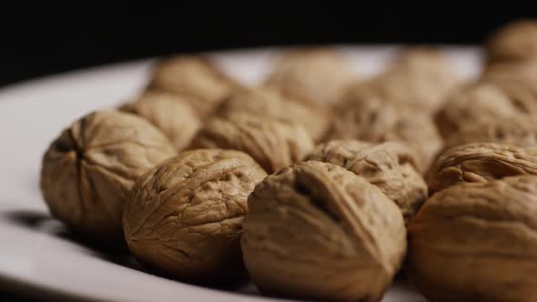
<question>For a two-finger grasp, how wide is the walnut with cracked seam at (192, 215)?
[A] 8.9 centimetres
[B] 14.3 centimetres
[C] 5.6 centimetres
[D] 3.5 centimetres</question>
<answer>D</answer>
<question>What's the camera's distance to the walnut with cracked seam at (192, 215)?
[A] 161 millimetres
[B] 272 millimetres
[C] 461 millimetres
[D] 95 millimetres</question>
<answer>B</answer>
